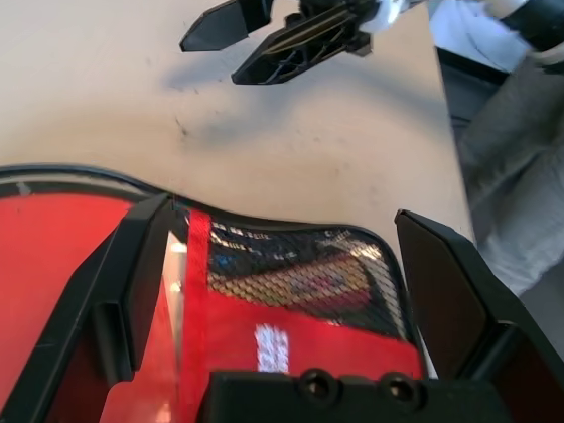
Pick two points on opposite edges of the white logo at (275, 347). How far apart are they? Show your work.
Real span ≈ 1.5 cm
Edges: (257, 347), (288, 347)
Span in pixels = 288 - 257 = 31 px
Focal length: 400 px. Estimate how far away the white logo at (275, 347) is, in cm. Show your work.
Depth = focal length * real span / span in pixels = 400 * 1.5 / 31 = 19.4 cm
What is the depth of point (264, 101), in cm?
34.5
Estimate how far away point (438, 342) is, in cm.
9.7
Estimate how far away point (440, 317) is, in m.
0.097
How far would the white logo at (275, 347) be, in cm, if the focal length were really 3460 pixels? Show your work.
Depth = focal length * real span / span in pixels = 3460 * 1.5 / 31 = 167.4 cm
